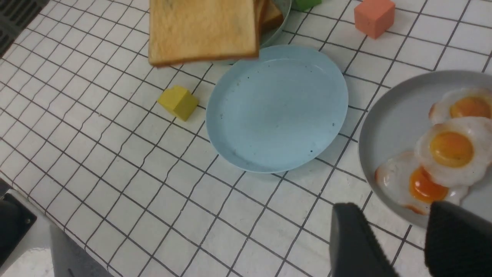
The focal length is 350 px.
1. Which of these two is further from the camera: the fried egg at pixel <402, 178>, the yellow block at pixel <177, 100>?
yellow block
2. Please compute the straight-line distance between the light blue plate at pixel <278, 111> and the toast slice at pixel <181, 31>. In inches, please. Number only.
6.6
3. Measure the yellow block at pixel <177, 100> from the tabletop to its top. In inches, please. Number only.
1.4
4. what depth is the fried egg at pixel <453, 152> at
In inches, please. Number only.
13.9
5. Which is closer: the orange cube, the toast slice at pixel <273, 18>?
orange cube
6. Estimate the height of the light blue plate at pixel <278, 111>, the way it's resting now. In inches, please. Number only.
0.6
